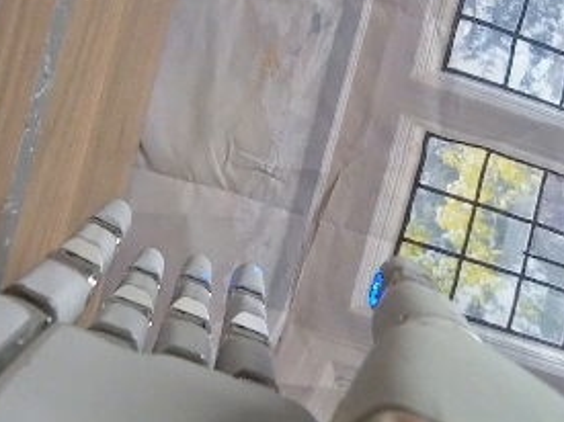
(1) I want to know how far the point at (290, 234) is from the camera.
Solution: 19.0 in
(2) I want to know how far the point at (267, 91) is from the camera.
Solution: 19.7 in
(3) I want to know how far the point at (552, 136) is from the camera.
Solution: 21.5 in
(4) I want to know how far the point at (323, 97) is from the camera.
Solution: 19.9 in
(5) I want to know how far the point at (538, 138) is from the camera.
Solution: 21.3 in
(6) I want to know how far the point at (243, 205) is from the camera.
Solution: 18.9 in
